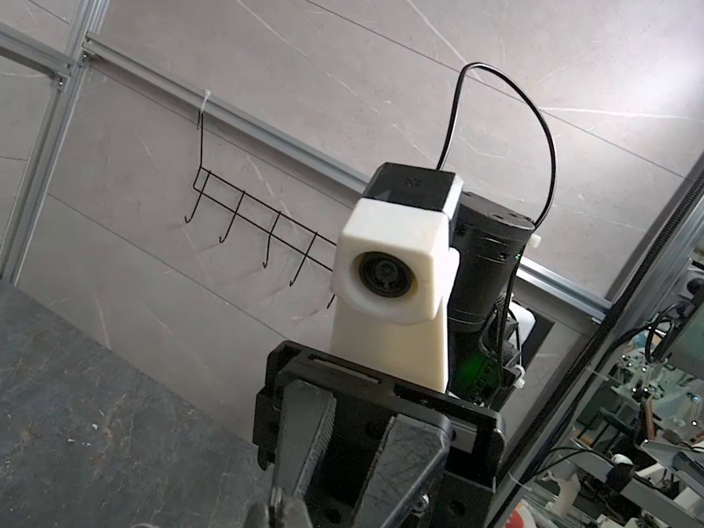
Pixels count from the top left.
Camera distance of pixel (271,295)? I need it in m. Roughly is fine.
0.80 metres

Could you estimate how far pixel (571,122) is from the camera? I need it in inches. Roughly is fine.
29 inches

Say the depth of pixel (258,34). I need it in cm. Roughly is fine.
76 centimetres

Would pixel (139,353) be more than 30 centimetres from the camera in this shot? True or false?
True

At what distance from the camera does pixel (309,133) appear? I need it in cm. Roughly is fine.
77 centimetres

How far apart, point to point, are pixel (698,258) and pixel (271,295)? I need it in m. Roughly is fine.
0.65 metres

